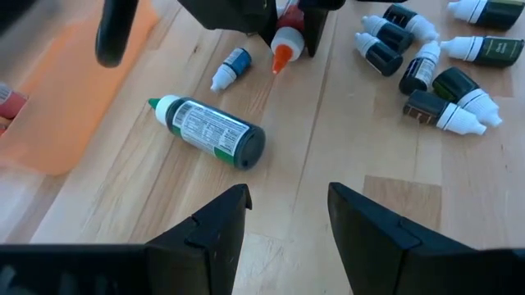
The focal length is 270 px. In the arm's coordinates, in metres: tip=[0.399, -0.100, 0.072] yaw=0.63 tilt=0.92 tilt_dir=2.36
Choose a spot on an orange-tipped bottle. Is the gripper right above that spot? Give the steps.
Orange-tipped bottle: at (289, 40)
Going straight down, the gripper lands at: (303, 239)
Error right in the image ≈ 0.003 m
Error up in the image ≈ 0.155 m
Image right, in the arm's axes = (cos(yaw), sin(yaw)) = (cos(0.63), sin(0.63)) = (0.808, 0.589)
Image up, in the arm's axes = (-sin(yaw), cos(yaw)) = (-0.589, 0.808)
Move = error right * image right + error up * image up = 0.003 * (0.808, 0.589) + 0.155 * (-0.589, 0.808) = (-0.089, 0.127) m
Target = tip + move = (0.399, -0.100) + (-0.089, 0.127) = (0.310, 0.027) m
Distance to move = sqrt((-0.089)^2 + 0.127^2) = 0.155 m
Lined up (within 0.02 m)? 0.155 >= 0.02, so no
